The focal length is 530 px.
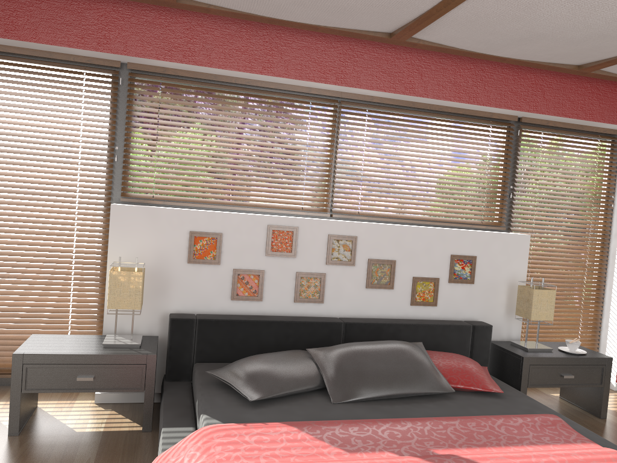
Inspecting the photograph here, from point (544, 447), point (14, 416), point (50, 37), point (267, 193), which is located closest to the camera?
point (544, 447)

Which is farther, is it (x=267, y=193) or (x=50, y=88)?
(x=267, y=193)

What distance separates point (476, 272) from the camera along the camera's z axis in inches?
150

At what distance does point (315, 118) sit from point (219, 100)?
670 millimetres

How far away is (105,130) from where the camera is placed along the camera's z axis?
3.46 m

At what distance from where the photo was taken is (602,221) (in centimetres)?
445

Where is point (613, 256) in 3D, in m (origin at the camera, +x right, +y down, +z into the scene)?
(2.52, 0.21, 4.41)

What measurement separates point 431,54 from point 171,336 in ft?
8.38

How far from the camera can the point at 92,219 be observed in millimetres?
3418

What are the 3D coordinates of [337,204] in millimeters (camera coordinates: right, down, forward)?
(210, -192, 3833)

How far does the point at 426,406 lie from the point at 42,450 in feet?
6.26

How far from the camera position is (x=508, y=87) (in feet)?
12.8

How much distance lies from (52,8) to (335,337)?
2.60 metres

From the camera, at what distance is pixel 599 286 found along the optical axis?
175 inches

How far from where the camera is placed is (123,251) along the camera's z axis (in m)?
3.21

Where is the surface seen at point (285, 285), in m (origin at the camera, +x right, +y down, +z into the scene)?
(-0.15, 0.35, 3.47)

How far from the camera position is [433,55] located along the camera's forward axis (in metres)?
3.74

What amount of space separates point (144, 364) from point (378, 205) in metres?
1.95

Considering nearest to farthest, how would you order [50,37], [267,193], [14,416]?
[14,416] → [50,37] → [267,193]

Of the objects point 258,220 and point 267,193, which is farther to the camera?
point 267,193

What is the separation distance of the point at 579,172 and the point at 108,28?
369 centimetres

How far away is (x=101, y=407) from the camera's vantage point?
3151mm

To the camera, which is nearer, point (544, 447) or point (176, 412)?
point (544, 447)
